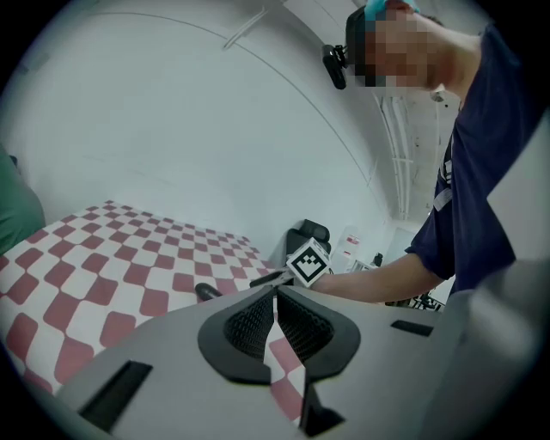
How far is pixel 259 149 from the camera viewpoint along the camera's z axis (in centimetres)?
89.1

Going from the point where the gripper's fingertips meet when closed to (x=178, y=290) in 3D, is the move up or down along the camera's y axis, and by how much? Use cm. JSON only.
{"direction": "down", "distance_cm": 14.7}

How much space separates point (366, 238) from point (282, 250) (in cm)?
229.4

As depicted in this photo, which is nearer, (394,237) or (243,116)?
(243,116)

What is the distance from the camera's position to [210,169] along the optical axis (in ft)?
2.51

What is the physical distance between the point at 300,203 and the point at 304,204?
0.208ft

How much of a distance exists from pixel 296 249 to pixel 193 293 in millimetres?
1002

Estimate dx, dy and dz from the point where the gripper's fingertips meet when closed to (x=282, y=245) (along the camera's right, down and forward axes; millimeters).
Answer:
(62, 204, 1170)

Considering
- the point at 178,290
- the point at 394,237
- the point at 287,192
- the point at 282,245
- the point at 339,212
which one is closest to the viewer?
the point at 178,290

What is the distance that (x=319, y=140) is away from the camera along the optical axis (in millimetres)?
1144

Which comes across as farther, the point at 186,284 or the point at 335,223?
the point at 335,223

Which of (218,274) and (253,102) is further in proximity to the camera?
(253,102)

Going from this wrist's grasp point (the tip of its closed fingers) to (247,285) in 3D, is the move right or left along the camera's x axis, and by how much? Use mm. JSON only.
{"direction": "left", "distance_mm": 116}

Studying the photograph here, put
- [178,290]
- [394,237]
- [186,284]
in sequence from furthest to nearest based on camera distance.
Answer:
[394,237]
[186,284]
[178,290]

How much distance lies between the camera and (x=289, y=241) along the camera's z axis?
1215 mm

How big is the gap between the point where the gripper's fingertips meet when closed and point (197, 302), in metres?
0.33

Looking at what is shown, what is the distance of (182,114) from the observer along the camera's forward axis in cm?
56.3

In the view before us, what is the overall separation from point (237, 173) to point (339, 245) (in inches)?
70.44

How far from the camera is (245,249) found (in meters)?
0.79

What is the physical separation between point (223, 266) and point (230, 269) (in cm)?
3.1

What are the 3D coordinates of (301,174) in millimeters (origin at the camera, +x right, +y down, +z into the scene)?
(240, -416, 1153)

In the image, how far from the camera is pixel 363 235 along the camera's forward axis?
7.664 ft

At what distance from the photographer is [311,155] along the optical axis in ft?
3.78

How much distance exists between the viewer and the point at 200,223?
2.716ft

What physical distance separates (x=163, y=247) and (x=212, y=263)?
8.48 inches

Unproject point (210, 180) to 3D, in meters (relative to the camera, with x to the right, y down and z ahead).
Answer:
(-0.430, -0.262, 0.785)

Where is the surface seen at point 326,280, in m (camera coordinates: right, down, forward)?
(0.112, 0.134, 0.259)
